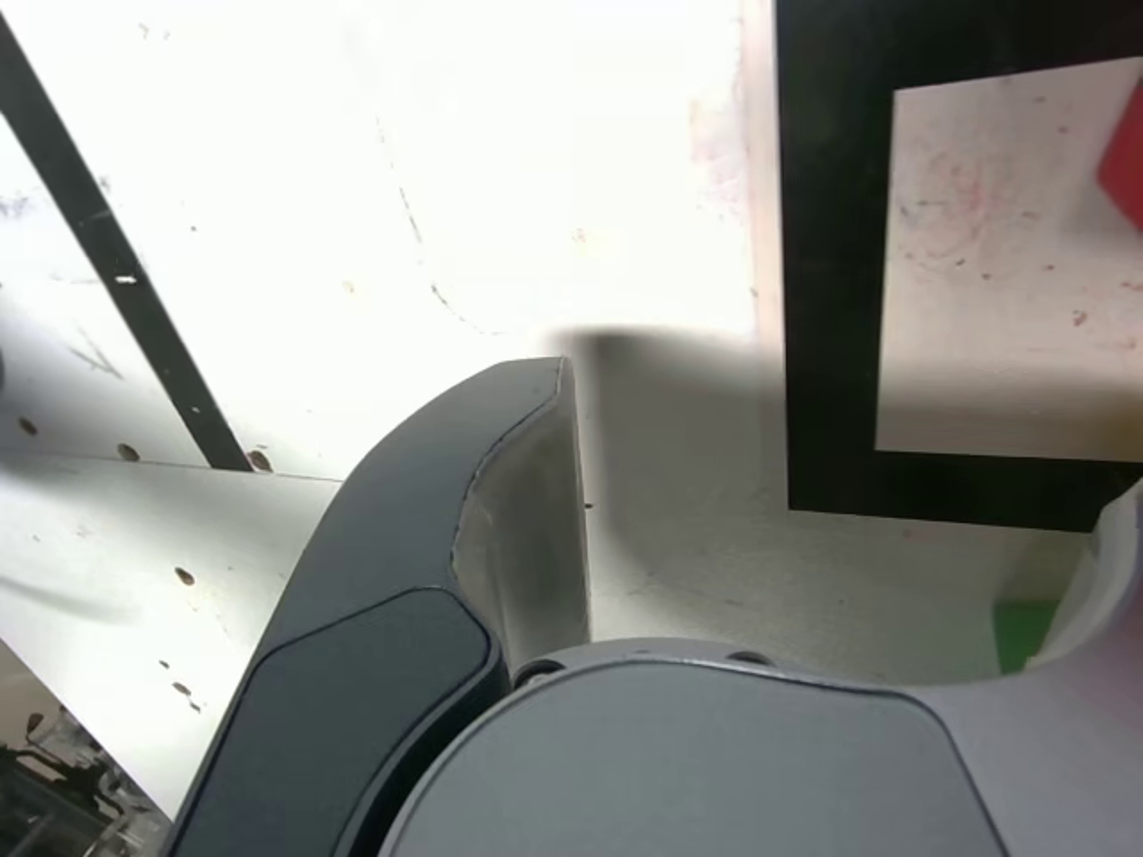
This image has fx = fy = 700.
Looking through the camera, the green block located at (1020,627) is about 15.8 centimetres away.
